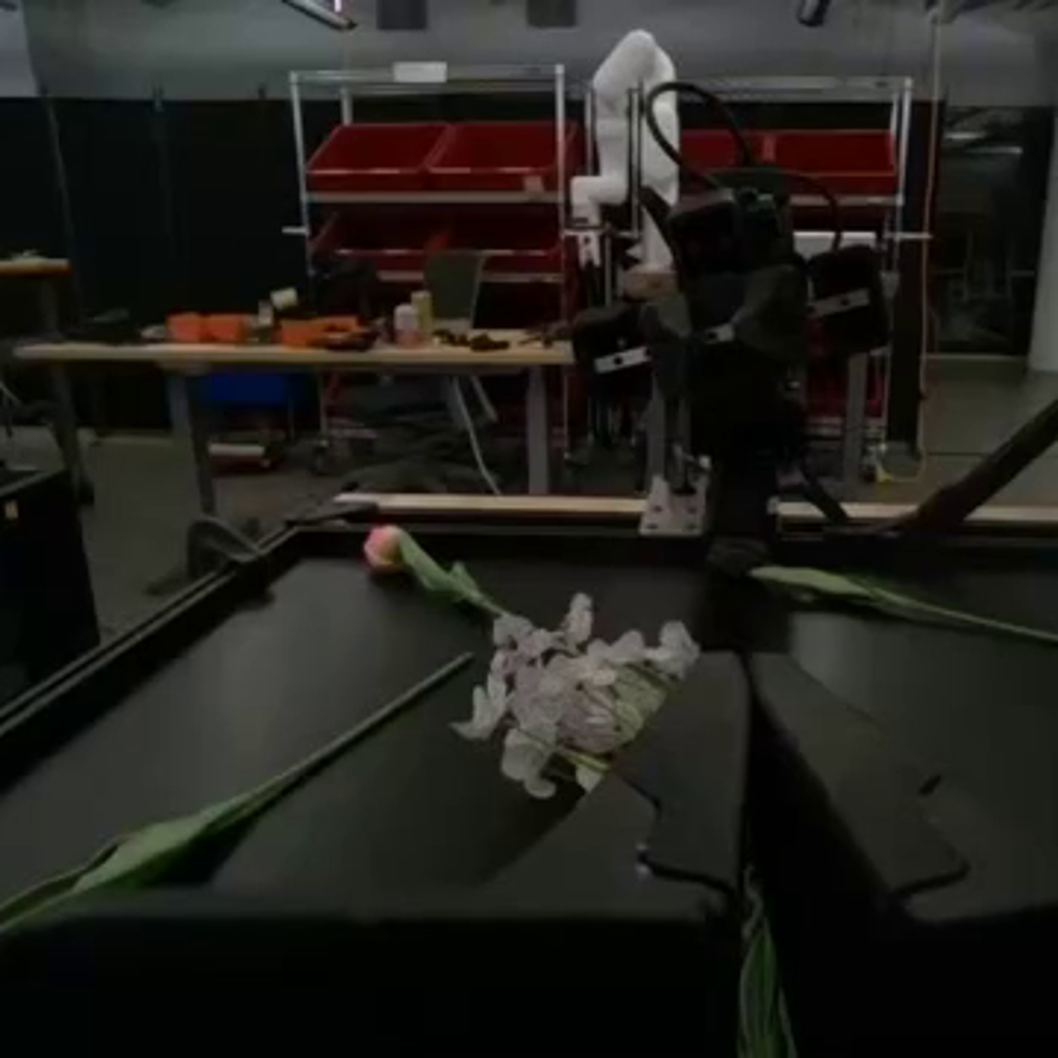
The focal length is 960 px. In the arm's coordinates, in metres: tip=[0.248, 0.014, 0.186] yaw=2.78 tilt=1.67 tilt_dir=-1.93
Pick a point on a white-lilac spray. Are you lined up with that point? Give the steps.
White-lilac spray: at (574, 692)
Where the gripper would land, going straight down: below the image
Offset right in the image ≈ -0.051 m
Offset up in the image ≈ 0.310 m
Image right, in the arm's axes = (cos(yaw), sin(yaw)) = (cos(2.78), sin(2.78)) = (-0.935, 0.354)
Image up, in the arm's axes = (-sin(yaw), cos(yaw)) = (-0.354, -0.935)
Move = offset right * image right + offset up * image up = -0.051 * (-0.935, 0.354) + 0.310 * (-0.354, -0.935) = (-0.062, -0.308) m
Goal = tip + move = (0.248, 0.014) + (-0.062, -0.308) = (0.186, -0.294) m
Distance to move = sqrt((-0.062)^2 + (-0.308)^2) = 0.314 m
Lined up (within 0.02 m)? 0.314 >= 0.02, so no
